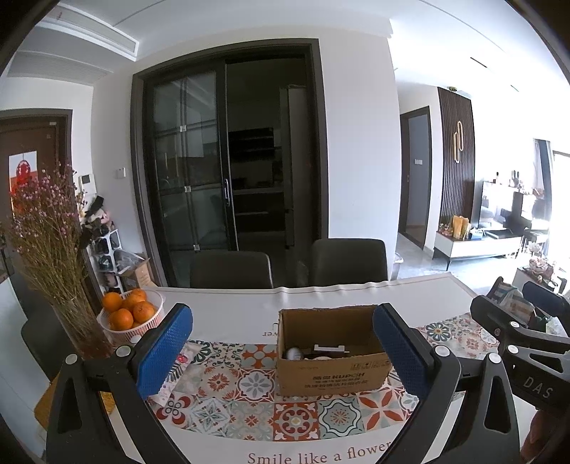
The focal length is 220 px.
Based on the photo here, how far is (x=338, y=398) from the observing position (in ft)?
1.27

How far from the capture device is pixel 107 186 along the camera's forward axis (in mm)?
1494

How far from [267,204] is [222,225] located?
6.158 feet

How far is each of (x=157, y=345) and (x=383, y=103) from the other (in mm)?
1820

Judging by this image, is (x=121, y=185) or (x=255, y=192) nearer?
(x=121, y=185)

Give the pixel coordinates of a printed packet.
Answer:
(178, 368)

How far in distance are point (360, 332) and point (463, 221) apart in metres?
2.55

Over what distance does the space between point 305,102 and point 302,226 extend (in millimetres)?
1048

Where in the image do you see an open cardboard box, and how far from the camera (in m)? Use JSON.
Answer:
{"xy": [331, 371], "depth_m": 0.354}

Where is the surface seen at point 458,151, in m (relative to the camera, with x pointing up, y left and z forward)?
(1.165, -2.256, 1.953)

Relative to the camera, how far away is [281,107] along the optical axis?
1559 mm

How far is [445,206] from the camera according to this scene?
226.6 centimetres

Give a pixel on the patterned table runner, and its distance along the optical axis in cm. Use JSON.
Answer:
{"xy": [249, 403], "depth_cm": 38.8}

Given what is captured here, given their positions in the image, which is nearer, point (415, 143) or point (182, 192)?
point (182, 192)

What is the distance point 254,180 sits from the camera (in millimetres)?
3604

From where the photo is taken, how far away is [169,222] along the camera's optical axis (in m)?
1.75

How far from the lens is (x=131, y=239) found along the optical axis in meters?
1.67

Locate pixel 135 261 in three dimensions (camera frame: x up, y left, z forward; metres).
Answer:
(-0.164, 1.292, 1.610)

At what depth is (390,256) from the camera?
5.653ft
